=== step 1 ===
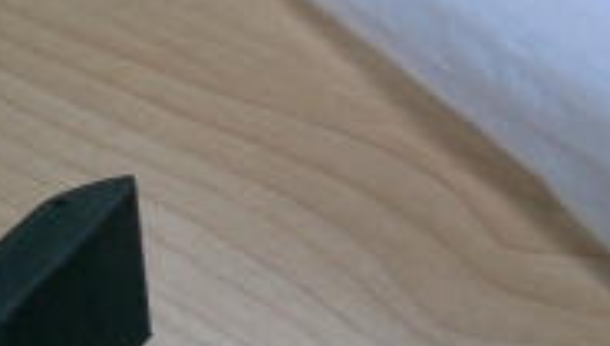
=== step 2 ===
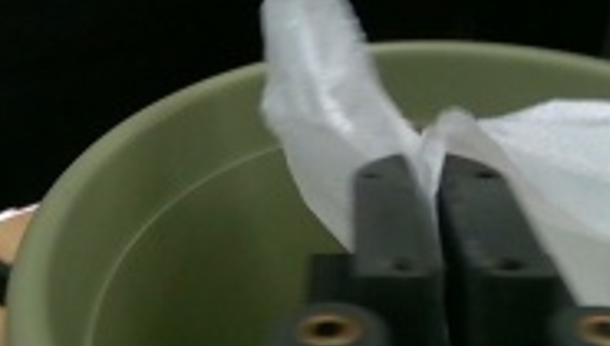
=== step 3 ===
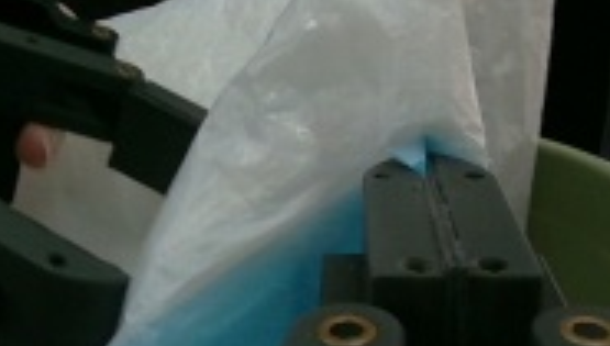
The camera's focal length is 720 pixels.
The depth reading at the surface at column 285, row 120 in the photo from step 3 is 12.4 cm.
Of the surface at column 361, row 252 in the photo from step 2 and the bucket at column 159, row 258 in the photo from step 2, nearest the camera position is the surface at column 361, row 252 in the photo from step 2.
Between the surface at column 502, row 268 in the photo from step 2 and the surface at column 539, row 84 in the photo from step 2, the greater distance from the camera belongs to the surface at column 539, row 84 in the photo from step 2.
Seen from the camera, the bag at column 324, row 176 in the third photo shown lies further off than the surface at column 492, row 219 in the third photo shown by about 2.9 cm.
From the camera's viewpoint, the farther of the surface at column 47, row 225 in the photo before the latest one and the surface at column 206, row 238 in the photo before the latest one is the surface at column 206, row 238 in the photo before the latest one.
